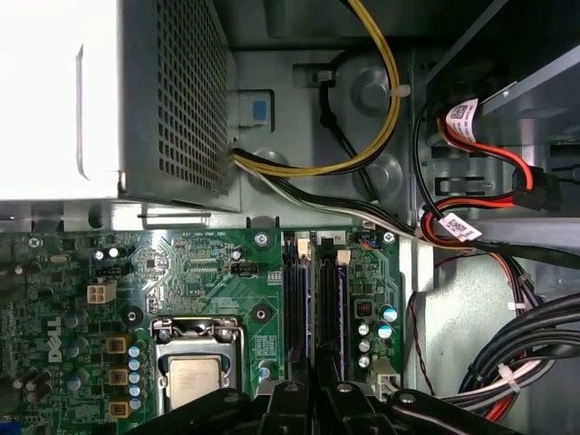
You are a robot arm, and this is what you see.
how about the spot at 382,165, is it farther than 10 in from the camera no
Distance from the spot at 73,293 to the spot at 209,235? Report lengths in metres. About 0.087 m apart.
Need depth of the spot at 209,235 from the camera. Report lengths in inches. The camera is 8.2 in from the spot at 209,235.
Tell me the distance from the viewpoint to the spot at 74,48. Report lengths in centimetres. Depth: 6.5 cm.
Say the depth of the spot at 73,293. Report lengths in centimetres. Close to 20.8 cm.
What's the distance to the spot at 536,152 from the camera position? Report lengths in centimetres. About 21.0 cm from the camera.
